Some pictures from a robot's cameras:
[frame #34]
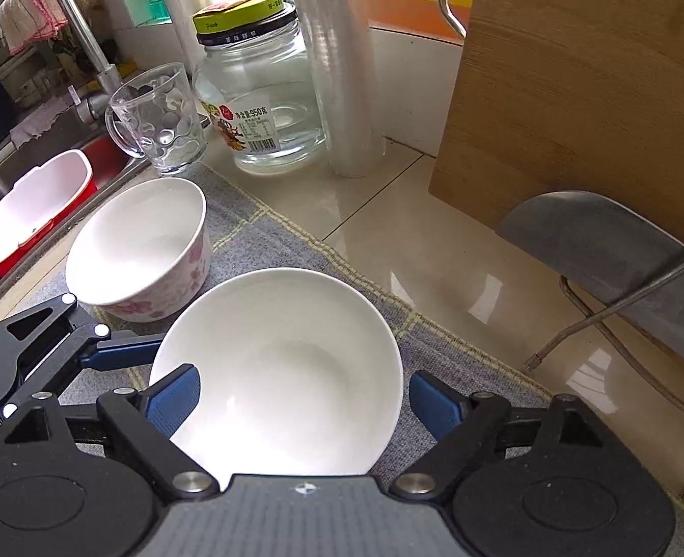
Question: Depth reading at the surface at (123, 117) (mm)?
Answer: Around 282 millimetres

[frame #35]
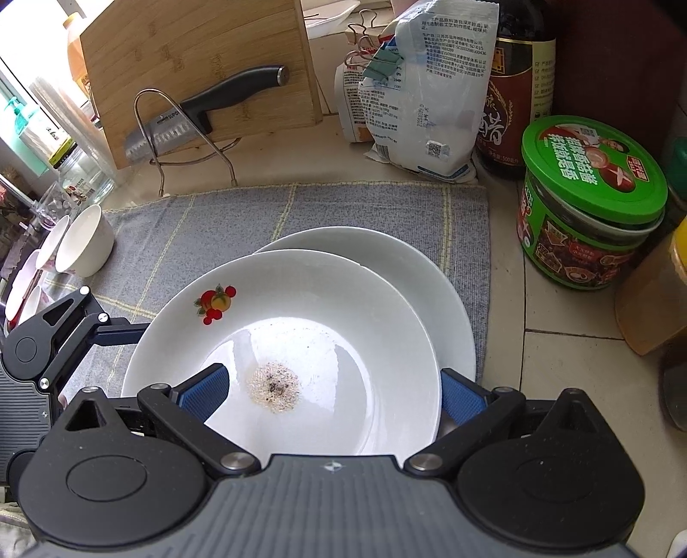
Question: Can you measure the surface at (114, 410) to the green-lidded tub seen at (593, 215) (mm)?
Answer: Around 211 millimetres

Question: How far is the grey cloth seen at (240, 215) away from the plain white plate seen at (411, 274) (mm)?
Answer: Around 208 millimetres

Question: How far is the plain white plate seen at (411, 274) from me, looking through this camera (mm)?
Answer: Around 162 millimetres

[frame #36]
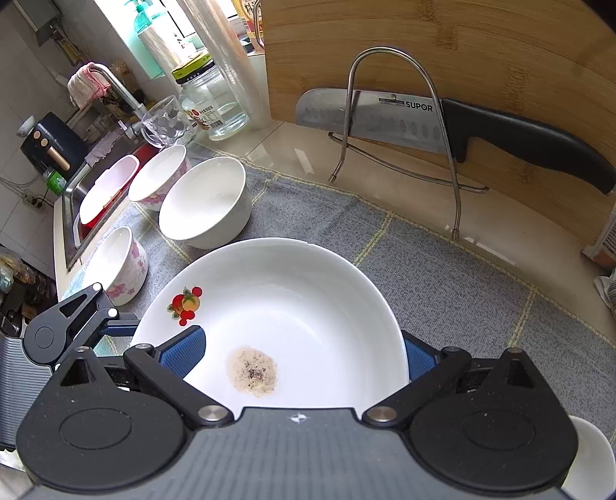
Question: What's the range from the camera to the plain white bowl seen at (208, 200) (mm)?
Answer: Around 330 millimetres

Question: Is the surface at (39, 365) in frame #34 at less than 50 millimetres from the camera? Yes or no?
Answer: No

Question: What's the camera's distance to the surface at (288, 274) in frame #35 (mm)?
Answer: Around 165 millimetres

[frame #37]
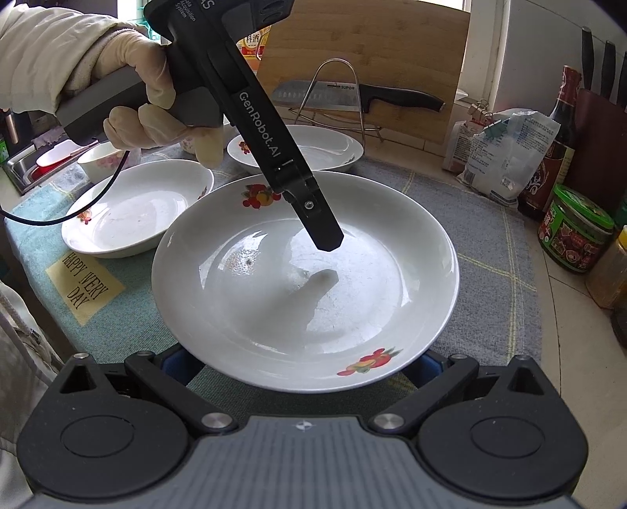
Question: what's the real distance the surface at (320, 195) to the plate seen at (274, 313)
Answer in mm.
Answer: Around 65 millimetres

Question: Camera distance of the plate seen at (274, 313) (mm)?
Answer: Around 153 millimetres

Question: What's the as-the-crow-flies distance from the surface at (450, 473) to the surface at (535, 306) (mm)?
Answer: Around 262 millimetres

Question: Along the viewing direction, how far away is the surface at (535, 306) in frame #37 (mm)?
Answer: Around 210 millimetres

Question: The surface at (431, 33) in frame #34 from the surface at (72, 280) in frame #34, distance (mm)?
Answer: Around 301 millimetres

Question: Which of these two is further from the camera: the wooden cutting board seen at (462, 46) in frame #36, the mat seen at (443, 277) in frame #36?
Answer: The mat

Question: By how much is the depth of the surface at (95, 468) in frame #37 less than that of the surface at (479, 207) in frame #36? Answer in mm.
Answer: 190 millimetres

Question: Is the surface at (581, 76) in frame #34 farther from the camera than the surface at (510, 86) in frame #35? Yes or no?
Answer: No

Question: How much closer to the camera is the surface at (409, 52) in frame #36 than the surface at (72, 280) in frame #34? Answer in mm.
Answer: 46 millimetres

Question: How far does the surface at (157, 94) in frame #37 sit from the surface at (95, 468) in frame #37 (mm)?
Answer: Around 168 millimetres

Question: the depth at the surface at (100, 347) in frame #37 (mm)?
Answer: Around 173 millimetres

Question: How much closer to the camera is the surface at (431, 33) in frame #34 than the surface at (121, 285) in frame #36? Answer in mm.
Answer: 57 millimetres

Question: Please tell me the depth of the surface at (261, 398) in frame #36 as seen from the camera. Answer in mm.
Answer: Around 143 millimetres

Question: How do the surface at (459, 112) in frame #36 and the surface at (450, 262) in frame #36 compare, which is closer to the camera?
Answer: The surface at (459, 112) in frame #36

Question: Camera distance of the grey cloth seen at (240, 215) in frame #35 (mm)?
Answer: Around 306 millimetres

